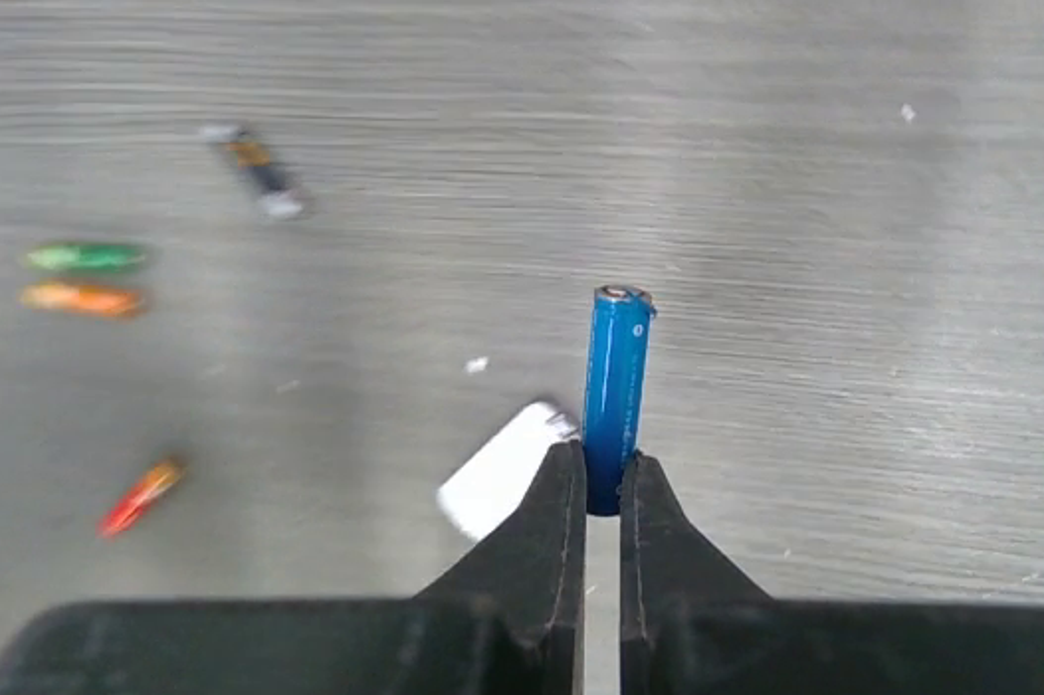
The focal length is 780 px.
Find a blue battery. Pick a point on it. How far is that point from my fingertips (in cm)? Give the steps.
Where the fingertips would meet: pixel (606, 465), depth: about 14.9 cm
Blue battery: pixel (625, 311), depth: about 13.4 cm
Ahead = object depth - fingertip depth = 13.4 - 14.9 = -1.5 cm
Right of the fingertips: about 0.3 cm
Down from the fingertips: about -2.8 cm
Straight-line distance = sqrt(ahead^2 + right^2 + down^2) = sqrt((-1.5)^2 + 0.3^2 + (-2.8)^2) = 3.2 cm
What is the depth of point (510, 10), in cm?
26.2
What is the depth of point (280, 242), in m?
0.293
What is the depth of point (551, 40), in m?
0.262
